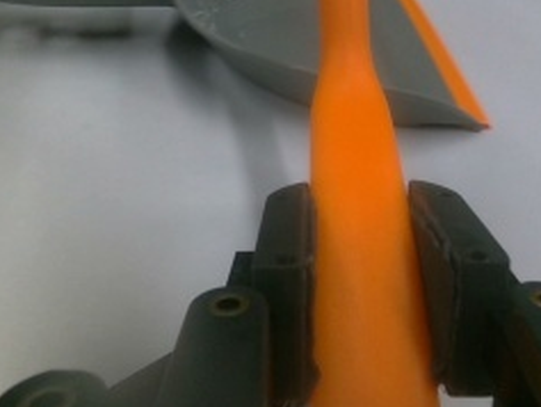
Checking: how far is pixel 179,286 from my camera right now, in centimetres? 17 cm
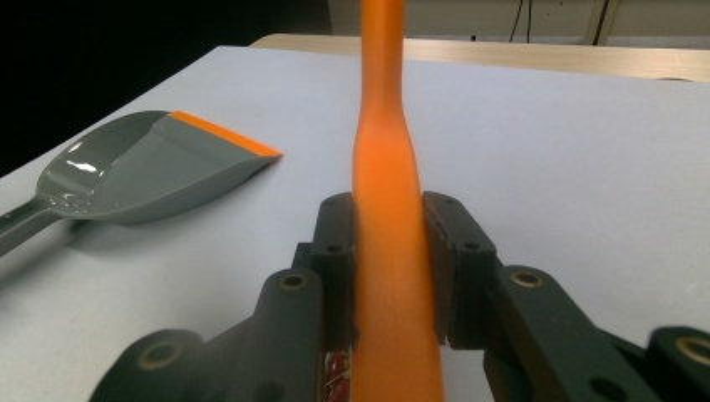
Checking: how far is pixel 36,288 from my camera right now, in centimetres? 25 cm
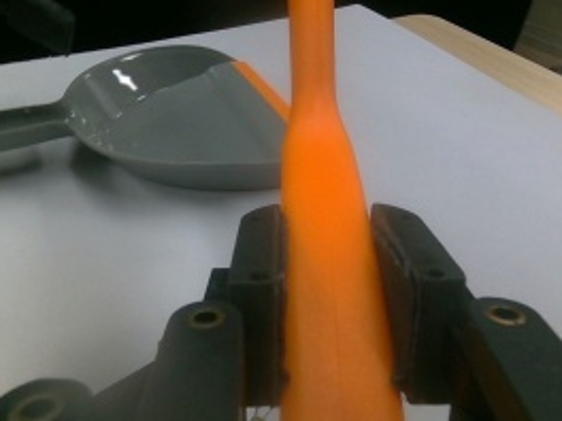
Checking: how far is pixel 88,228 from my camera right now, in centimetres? 25 cm
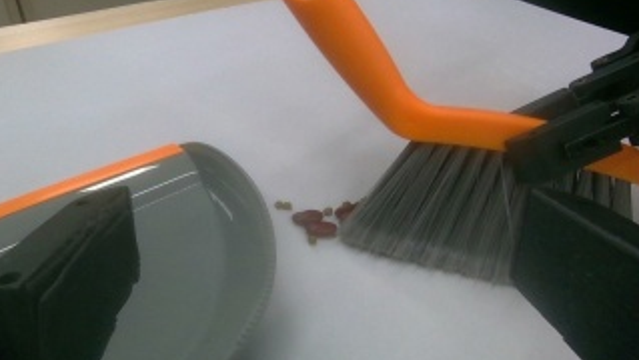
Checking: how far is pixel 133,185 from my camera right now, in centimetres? 22 cm
